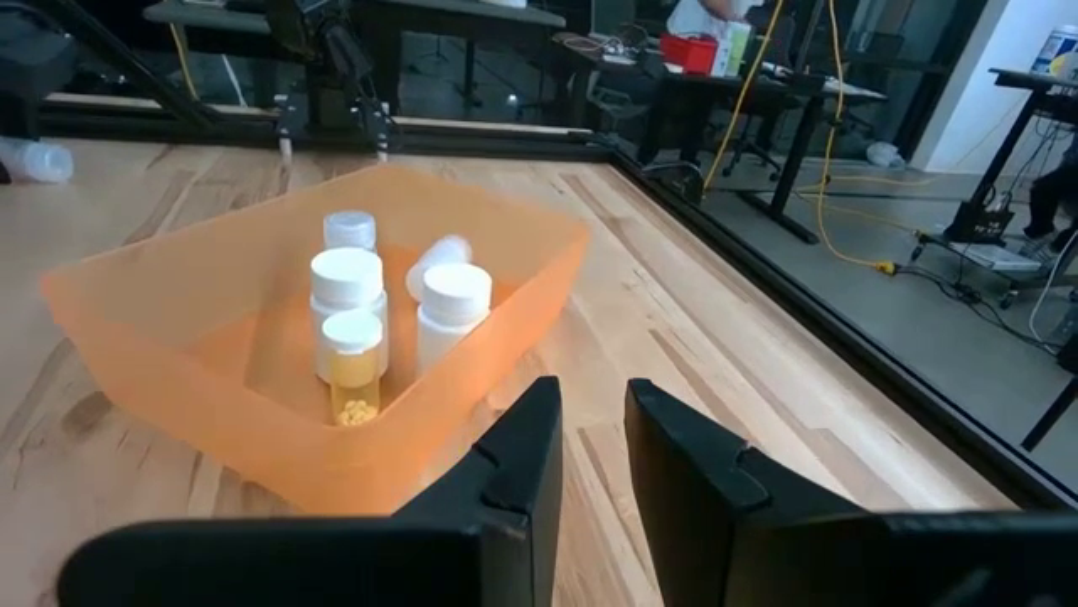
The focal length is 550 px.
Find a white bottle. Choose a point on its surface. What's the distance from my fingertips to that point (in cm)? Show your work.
Where the fingertips would meet: pixel (601, 398), depth: about 10.9 cm
White bottle: pixel (458, 285), depth: about 27.5 cm
Ahead = object depth - fingertip depth = 27.5 - 10.9 = 16.6 cm
Right of the fingertips: about -5.5 cm
Down from the fingertips: about -2.8 cm
Distance = sqrt(ahead^2 + right^2 + down^2) = sqrt(16.6^2 + (-5.5)^2 + (-2.8)^2) = 17.7 cm
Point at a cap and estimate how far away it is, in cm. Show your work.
Position in the image: (349, 230)
Opposite edges: (324, 230), (374, 230)
Size in the image = 374 - 324 = 50 px
Real size: about 3.1 cm
Distance from the camera = focal length * real size / size in the image = 550 * 3.1 / 50 = 34.1 cm
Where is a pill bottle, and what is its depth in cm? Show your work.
Position in the image: (354, 334)
Opposite edges: (330, 367), (378, 367)
Size in the image = 378 - 330 = 48 px
Real size: about 2.1 cm
Distance from the camera = focal length * real size / size in the image = 550 * 2.1 / 48 = 24.1 cm
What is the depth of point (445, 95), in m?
3.396
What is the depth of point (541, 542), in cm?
7.0
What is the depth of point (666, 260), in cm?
51.1
